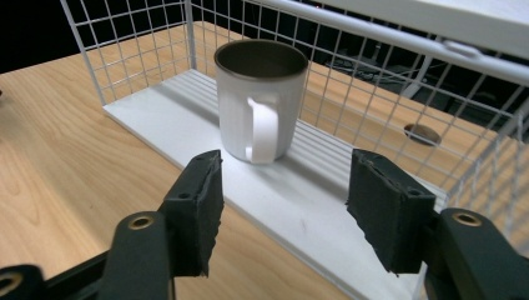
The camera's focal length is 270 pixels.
Width-wise, the mug at pixel <261, 99> comes in at 0.077 m.
